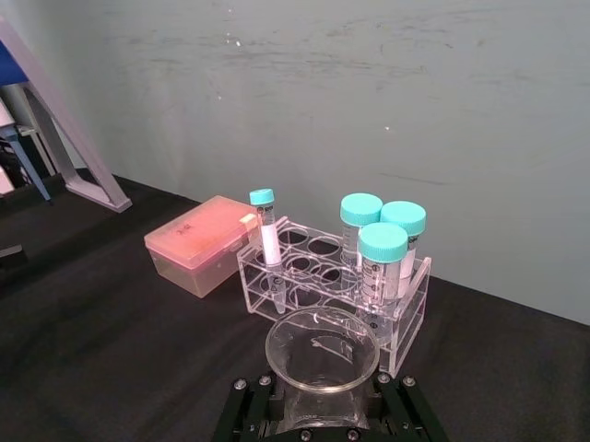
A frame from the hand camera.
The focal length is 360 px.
Find the distance between the spot at pixel (568, 67) and the camera.
[1] 460 millimeters
[2] 692 millimeters
[1] 460 millimeters
Compute the norm of the vector from the spot at pixel (568, 67) to the spot at pixel (175, 221).
[1] 853 millimeters
[2] 530 millimeters
[2] 530 millimeters
What is the distance between the camera and the spot at pixel (58, 346)?
[1] 353 millimeters
[2] 166 millimeters
[1] 353 millimeters
Which lies at a shorter distance from the camera: the spot at pixel (59, 98) or the spot at pixel (133, 191)?
[1] the spot at pixel (133, 191)
[2] the spot at pixel (59, 98)
[2] the spot at pixel (59, 98)
Distance, the spot at pixel (59, 98) to the spot at pixel (41, 261)?
[1] 124 millimeters
[2] 404 millimeters
[3] 224 millimeters
[4] 69 millimeters
[3] 224 millimeters
Work out how far the spot at pixel (503, 327) is from the camera's viewpoint.
[1] 325 millimeters
[2] 1127 millimeters
[3] 2098 millimeters
[4] 605 millimeters
[1] 325 millimeters
depth from camera for the spot at pixel (175, 221)
[1] 432 millimeters
[2] 149 millimeters
[3] 254 millimeters
[4] 88 millimeters
[1] 432 millimeters
Depth to the spot at pixel (41, 261), please.
[1] 859 millimeters
[2] 475 millimeters
[3] 1552 millimeters
[2] 475 millimeters
